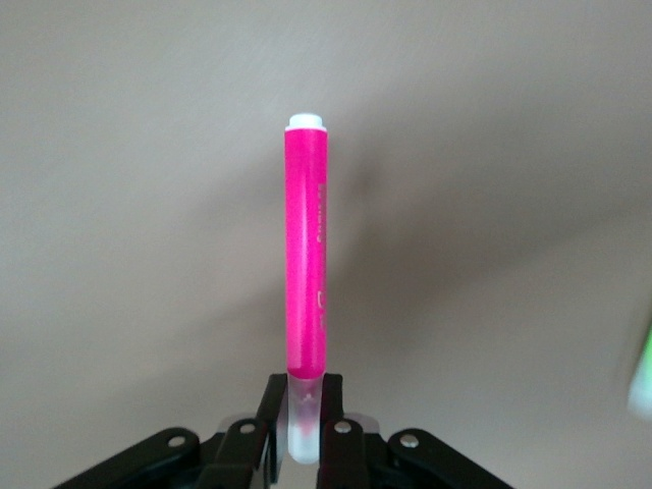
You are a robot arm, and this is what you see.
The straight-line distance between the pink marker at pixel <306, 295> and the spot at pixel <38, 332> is 22.7 cm.
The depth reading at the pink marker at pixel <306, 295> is 13.7 cm.
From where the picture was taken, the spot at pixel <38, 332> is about 26.1 cm away.
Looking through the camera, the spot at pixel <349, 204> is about 23.6 cm away.
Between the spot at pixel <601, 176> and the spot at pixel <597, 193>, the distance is 1.0 cm.
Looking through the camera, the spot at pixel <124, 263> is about 24.6 cm away.
